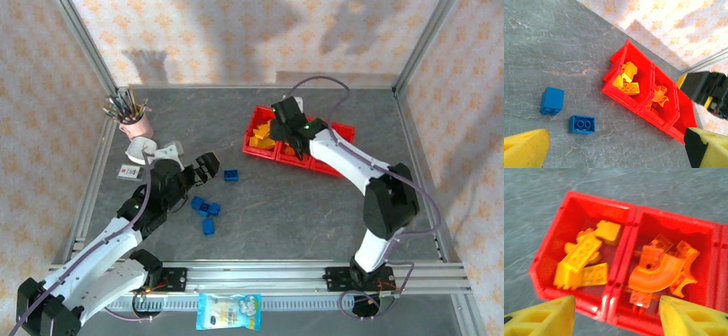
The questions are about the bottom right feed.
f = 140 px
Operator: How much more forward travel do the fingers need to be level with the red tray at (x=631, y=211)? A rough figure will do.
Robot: The red tray at (x=631, y=211) is 14 centimeters ahead.
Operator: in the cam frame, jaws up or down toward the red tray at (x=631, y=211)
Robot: Camera frame says up.
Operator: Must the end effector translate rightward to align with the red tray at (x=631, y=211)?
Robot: yep
